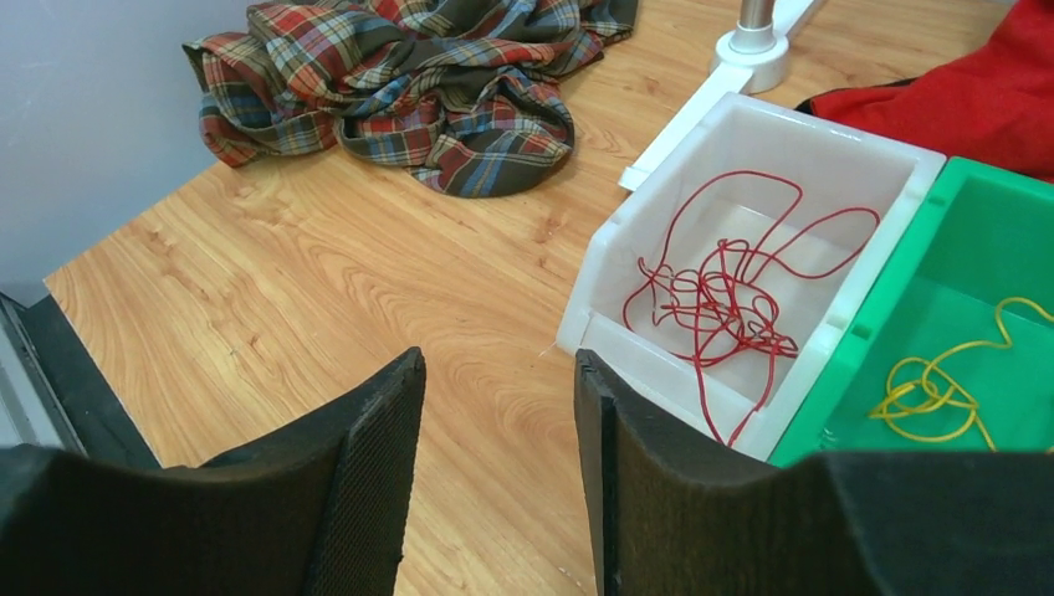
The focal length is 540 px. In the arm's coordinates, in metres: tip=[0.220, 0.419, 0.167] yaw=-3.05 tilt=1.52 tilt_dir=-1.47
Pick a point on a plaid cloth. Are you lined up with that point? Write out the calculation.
Plaid cloth: pixel (408, 80)
Going straight down, the gripper lands at: (558, 516)
Gap right in the image ≈ -0.102 m
Gap up in the image ≈ 0.316 m
Image right, in the arm's axes = (cos(yaw), sin(yaw)) = (cos(-3.05), sin(-3.05)) = (-0.996, -0.091)
Image up, in the arm's axes = (-sin(yaw), cos(yaw)) = (0.091, -0.996)
Move = gap right × image right + gap up × image up = -0.102 × (-0.996, -0.091) + 0.316 × (0.091, -0.996) = (0.130, -0.305) m
Goal = tip + move = (0.220, 0.419) + (0.130, -0.305) = (0.350, 0.114) m
Length of the move = √(0.130² + (-0.305)²) = 0.332 m
Lined up (within 0.02 m)? 0.332 ≥ 0.02, so no
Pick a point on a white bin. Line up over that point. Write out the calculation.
White bin: pixel (854, 168)
Going straight down, the gripper lands at: (558, 516)
Gap right in the image ≈ 0.174 m
Gap up in the image ≈ 0.156 m
Image right, in the arm's axes = (cos(yaw), sin(yaw)) = (cos(-3.05), sin(-3.05)) = (-0.996, -0.091)
Image up, in the arm's axes = (-sin(yaw), cos(yaw)) = (0.091, -0.996)
Move = gap right × image right + gap up × image up = 0.174 × (-0.996, -0.091) + 0.156 × (0.091, -0.996) = (-0.159, -0.171) m
Goal = tip + move = (0.220, 0.419) + (-0.159, -0.171) = (0.061, 0.248) m
Length of the move = √((-0.159)² + (-0.171)²) = 0.233 m
Lined up already (within 0.02 m)? 0.233 ≥ 0.02, so no
